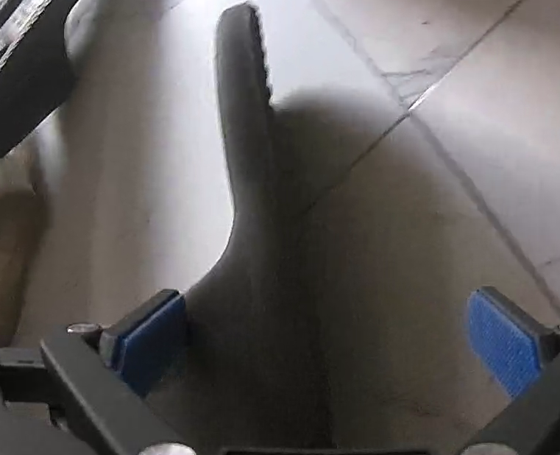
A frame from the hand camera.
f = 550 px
| camera range to the spot at pixel (383, 10) | 25.9cm |
| direct distance the spot at pixel (68, 93)–the spot at pixel (383, 10) | 26.7cm |
| d(the spot at pixel (308, 122), the spot at pixel (146, 32)) | 17.4cm |
| farther item, the spot at pixel (541, 289) vs the spot at pixel (146, 32) | the spot at pixel (146, 32) |
| range to the spot at pixel (308, 122) | 28.4cm |
